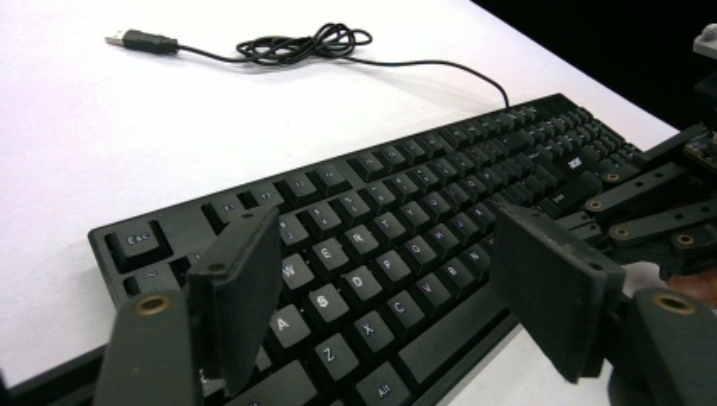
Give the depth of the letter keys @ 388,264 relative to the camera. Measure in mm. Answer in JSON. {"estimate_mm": 171}
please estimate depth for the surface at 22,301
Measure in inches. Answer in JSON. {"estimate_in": 5.4}
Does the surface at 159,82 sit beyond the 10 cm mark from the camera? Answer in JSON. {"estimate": true}
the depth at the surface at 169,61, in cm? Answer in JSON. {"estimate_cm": 26.4}
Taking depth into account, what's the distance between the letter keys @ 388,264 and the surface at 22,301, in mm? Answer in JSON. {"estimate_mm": 144}
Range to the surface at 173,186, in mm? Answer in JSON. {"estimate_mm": 191}
